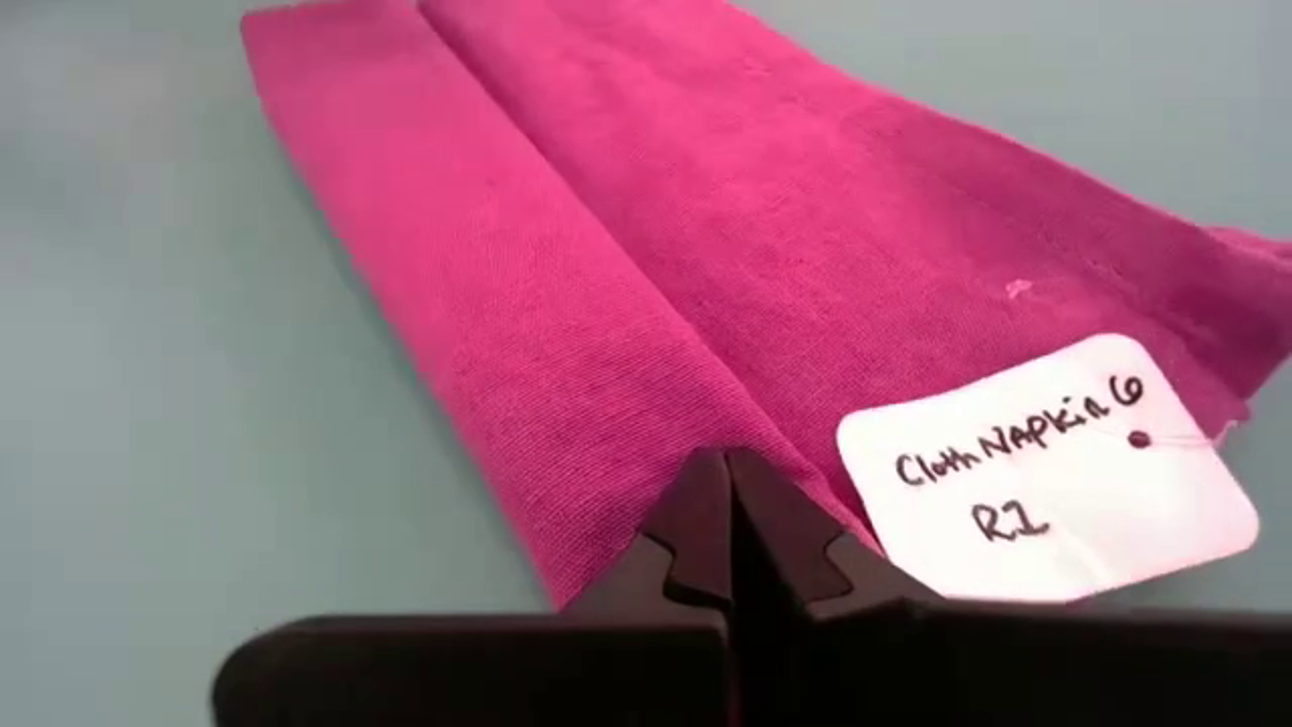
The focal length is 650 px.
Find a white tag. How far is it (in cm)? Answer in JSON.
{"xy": [1050, 469], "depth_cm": 11.1}
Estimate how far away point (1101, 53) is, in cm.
16.3
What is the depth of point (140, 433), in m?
0.140
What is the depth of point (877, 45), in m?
0.175
